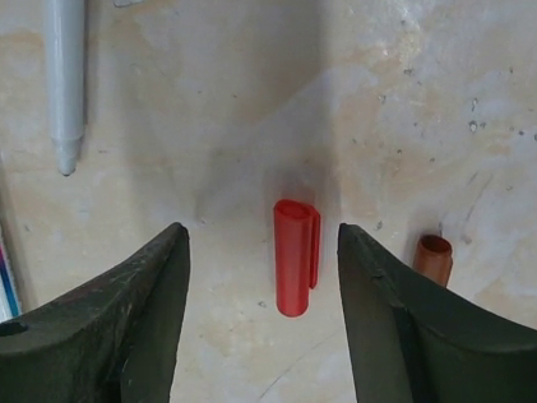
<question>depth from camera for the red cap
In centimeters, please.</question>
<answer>about 14.9 centimetres</answer>
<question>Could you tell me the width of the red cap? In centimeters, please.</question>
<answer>about 1.4 centimetres</answer>
